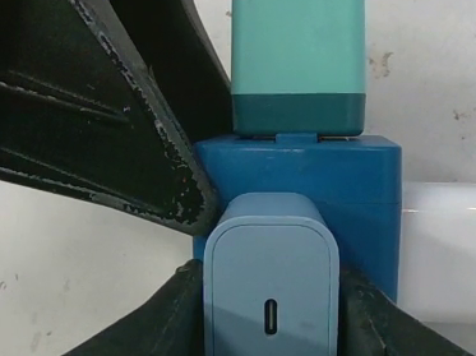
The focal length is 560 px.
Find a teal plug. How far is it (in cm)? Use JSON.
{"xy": [299, 23], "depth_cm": 16.3}
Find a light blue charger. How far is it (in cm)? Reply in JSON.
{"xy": [272, 249], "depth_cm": 11.1}
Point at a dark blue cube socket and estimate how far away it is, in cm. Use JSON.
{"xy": [343, 172], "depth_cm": 15.1}
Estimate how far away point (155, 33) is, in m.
0.206
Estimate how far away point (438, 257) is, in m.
0.170
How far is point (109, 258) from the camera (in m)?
0.330
